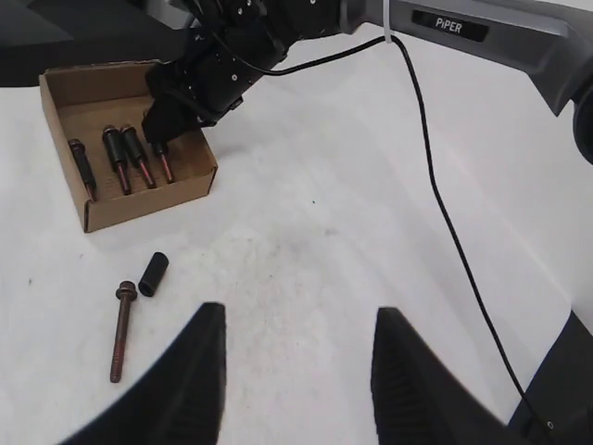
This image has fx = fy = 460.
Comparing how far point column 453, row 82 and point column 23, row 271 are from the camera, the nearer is point column 23, row 271.
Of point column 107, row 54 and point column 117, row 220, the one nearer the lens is point column 117, row 220.
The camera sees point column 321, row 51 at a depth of seventy-five centimetres.
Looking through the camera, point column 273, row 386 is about thirty-eight centimetres away.
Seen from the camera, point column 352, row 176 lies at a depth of fifty-nine centimetres.
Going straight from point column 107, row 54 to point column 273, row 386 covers forty-four centimetres.
